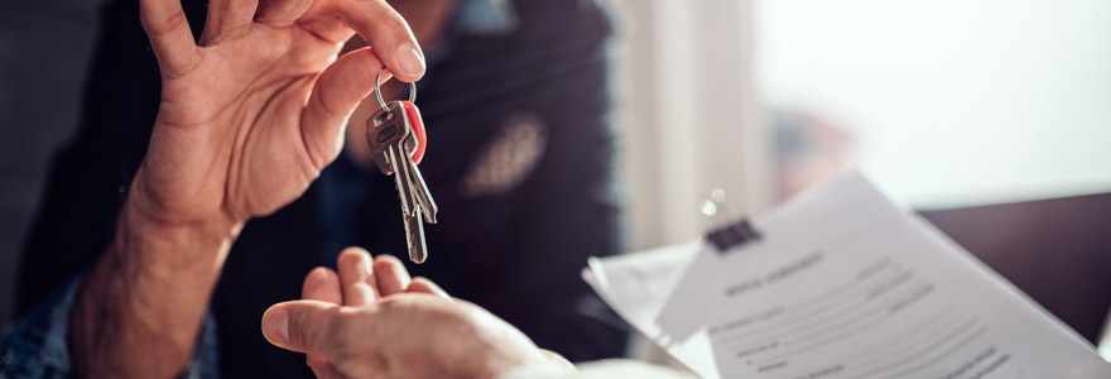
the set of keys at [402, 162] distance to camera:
33.0 cm
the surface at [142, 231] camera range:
42.7 cm
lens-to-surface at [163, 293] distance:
44.5 cm
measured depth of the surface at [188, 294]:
45.2 cm
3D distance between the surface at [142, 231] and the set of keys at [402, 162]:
20.5 cm
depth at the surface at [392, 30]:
34.2 cm
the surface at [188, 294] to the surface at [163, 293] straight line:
1.4 cm
